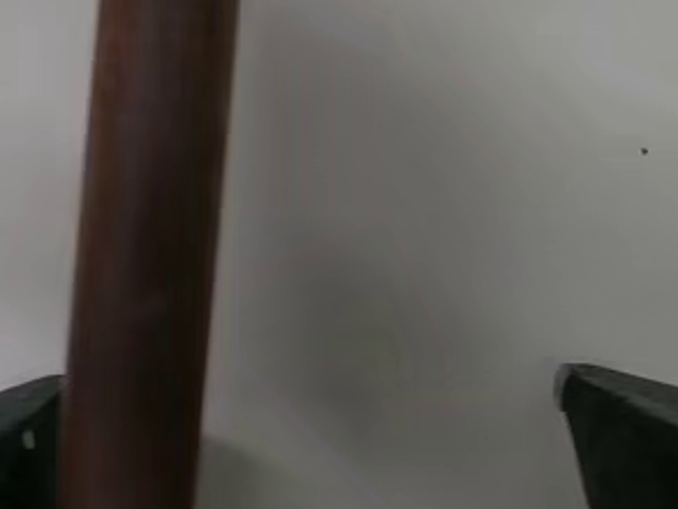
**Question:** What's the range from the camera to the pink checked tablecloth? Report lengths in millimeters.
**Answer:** pink checked tablecloth not found

**Question:** Can the camera see the rod right now? Reply YES or NO.
**Answer:** YES

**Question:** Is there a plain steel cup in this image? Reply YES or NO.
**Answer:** NO

